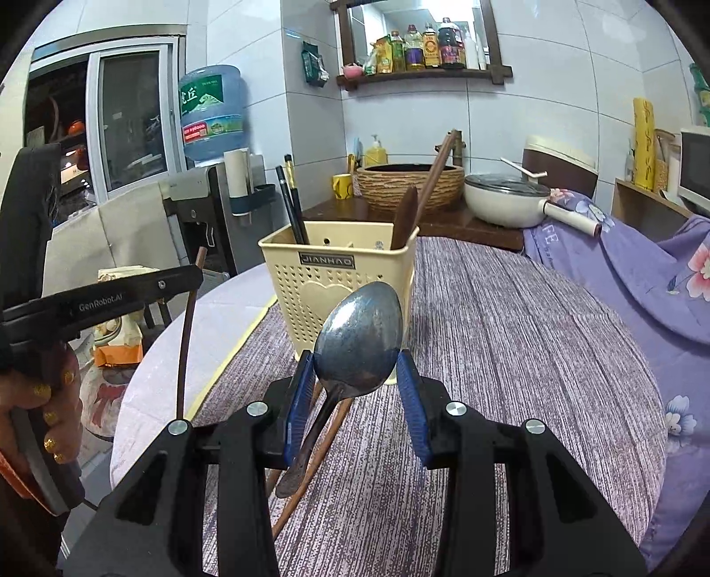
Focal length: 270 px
From the viewpoint of this photo, the cream perforated utensil holder located at (337,284) is 23.7 centimeters away.
The range from the camera to pixel (455,421) is 7.1 centimeters.
Pixel (401,116) appears at a camera distance of 103.0 centimeters.
As the crow flies, the metal spoon located at (360,337) to the cream perforated utensil holder located at (337,284) is 12.2 centimeters.
